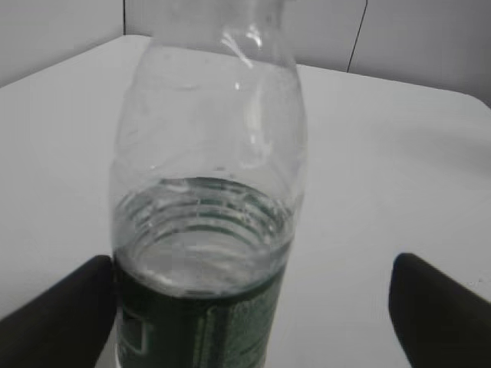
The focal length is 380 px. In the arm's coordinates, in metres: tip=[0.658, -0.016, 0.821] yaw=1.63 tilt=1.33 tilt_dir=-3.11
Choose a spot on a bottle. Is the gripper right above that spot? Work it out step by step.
Bottle: pixel (209, 166)
Where the gripper would land: (254, 282)
Offset right in the image ≈ -0.025 m
Offset up in the image ≈ 0.189 m
Image right, in the arm's axes = (cos(yaw), sin(yaw)) = (cos(1.63), sin(1.63)) = (-0.059, 0.998)
Image up, in the arm's axes = (-sin(yaw), cos(yaw)) = (-0.998, -0.059)
Move = offset right · image right + offset up · image up = -0.025 · (-0.059, 0.998) + 0.189 · (-0.998, -0.059) = (-0.187, -0.036) m
Goal = tip + move = (0.658, -0.016) + (-0.187, -0.036) = (0.471, -0.052) m
Length of the move = √((-0.187)² + (-0.036)²) = 0.190 m
Lined up (within 0.02 m)? 0.190 ≥ 0.02, so no
